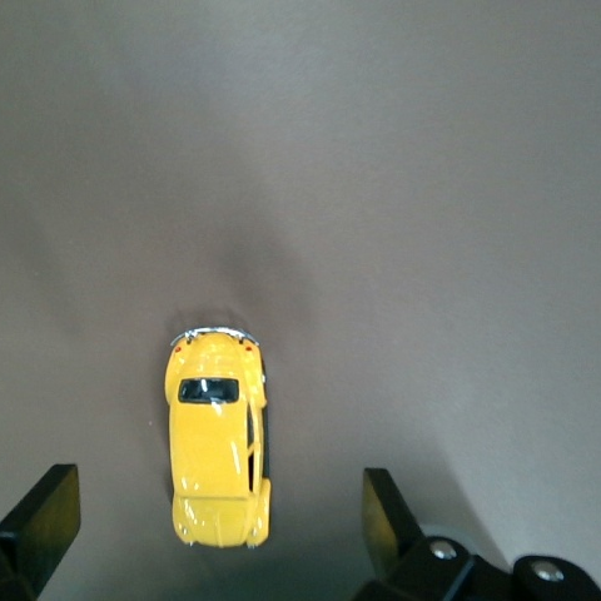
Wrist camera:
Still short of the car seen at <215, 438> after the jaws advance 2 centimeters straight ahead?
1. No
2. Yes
2

